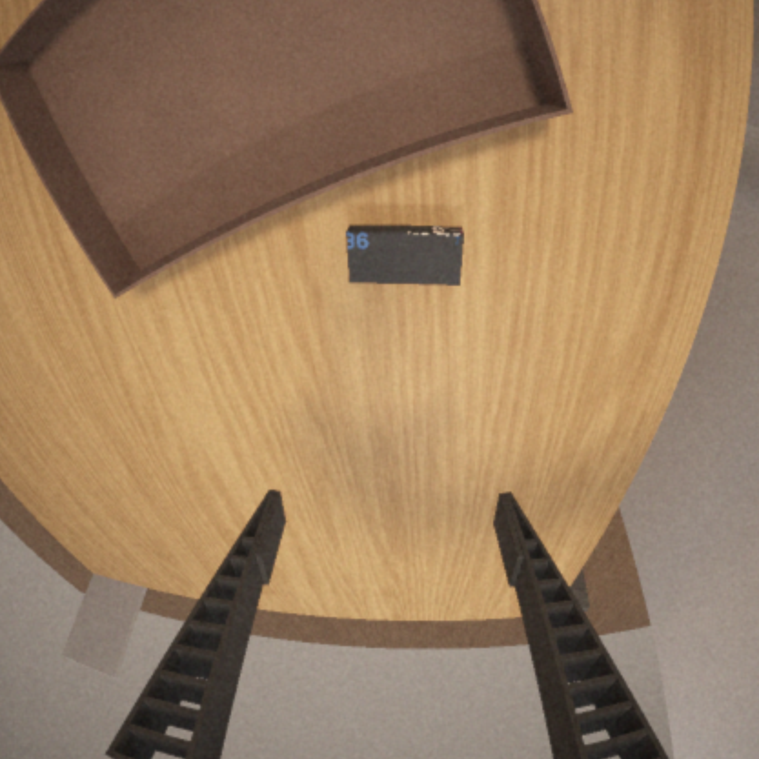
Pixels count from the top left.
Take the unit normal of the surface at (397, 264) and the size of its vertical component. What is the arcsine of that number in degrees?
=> 90
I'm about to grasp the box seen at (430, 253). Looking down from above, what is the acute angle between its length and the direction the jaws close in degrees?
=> 1
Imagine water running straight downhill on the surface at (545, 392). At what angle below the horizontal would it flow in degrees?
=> 0
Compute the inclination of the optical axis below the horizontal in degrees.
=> 50
